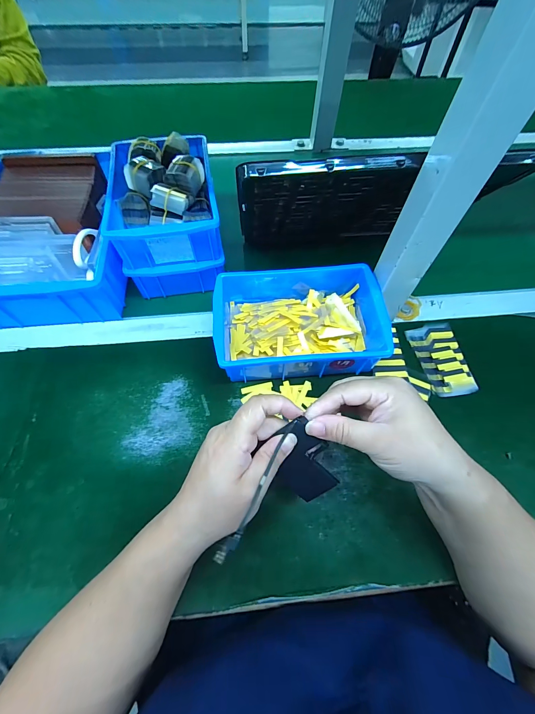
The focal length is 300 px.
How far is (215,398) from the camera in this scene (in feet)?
1.217

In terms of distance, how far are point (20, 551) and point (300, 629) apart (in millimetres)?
273

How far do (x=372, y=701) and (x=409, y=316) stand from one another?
1.289 ft

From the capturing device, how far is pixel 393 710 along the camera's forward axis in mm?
176

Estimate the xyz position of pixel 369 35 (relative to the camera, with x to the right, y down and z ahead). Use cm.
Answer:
(30.2, -95.0, 88.4)

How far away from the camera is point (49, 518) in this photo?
30.7cm

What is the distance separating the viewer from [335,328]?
38.8 cm

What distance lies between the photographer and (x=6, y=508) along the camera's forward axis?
30.8 centimetres

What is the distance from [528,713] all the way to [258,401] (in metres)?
0.232

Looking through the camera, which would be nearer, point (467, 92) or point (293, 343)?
point (467, 92)

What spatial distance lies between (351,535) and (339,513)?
0.071ft

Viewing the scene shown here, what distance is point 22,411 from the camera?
0.357 m

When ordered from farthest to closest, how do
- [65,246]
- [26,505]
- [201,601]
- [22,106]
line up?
1. [22,106]
2. [65,246]
3. [26,505]
4. [201,601]

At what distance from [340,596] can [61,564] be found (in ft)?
0.876

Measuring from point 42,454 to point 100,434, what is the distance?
0.065 metres

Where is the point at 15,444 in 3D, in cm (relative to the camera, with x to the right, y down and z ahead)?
(-28.5, 9.8, 33.9)

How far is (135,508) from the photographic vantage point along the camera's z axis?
31.1cm

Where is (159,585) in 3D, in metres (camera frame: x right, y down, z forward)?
(-0.076, 0.159, 0.209)

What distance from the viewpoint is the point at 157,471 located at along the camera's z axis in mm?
329

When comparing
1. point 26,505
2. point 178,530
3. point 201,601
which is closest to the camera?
point 178,530

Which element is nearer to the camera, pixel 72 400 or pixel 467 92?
pixel 467 92

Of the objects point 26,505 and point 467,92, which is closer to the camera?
point 467,92

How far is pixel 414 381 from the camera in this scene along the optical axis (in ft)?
1.272
